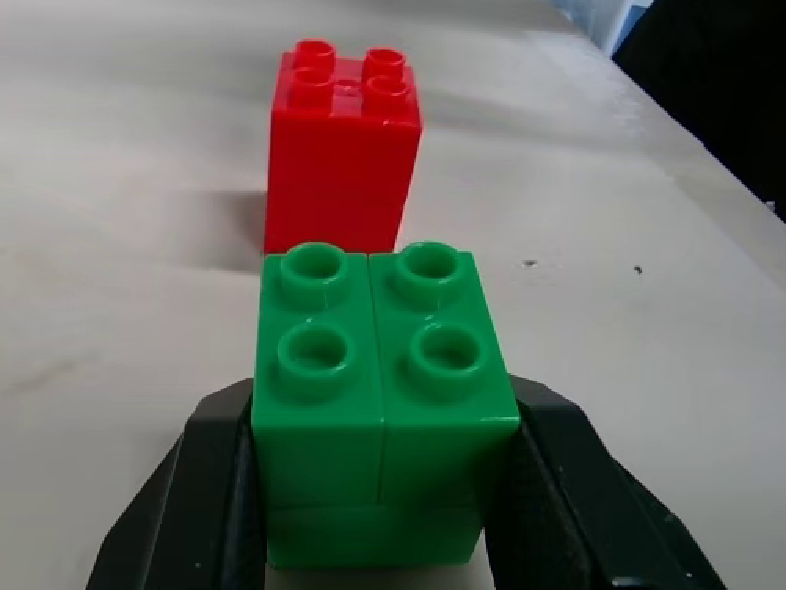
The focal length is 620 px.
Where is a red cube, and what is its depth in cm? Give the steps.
Location: (342, 143)
Edges: (269, 146), (416, 153)
Apparent size = √((416 - 269)² + (153 - 146)²) = 147 px
Actual size ≈ 2.9 cm
Depth = focal length × actual size / apparent size = 620 × 2.9 / 147 = 12.2 cm
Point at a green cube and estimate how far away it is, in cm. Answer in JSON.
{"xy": [374, 399], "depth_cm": 7.5}
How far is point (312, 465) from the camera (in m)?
0.078
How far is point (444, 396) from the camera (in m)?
0.075
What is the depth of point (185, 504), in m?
0.067
